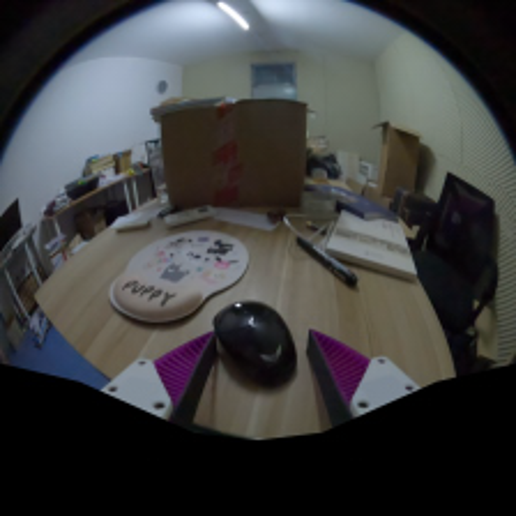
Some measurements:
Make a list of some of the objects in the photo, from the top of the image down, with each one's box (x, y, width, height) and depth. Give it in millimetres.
- brown cardboard box: [161, 99, 145, 108], 484 mm
- brown cardboard box: [373, 122, 49, 76], 1361 mm
- brown cardboard box: [113, 150, 18, 25], 1975 mm
- brown cardboard box: [346, 177, 20, 19], 2324 mm
- brown cardboard box: [364, 182, 28, 25], 1990 mm
- white paper sheet: [214, 207, 65, 23], 485 mm
- white book: [325, 212, 92, 69], 340 mm
- black pen: [297, 237, 60, 49], 285 mm
- black computer mouse: [214, 302, 83, 83], 163 mm

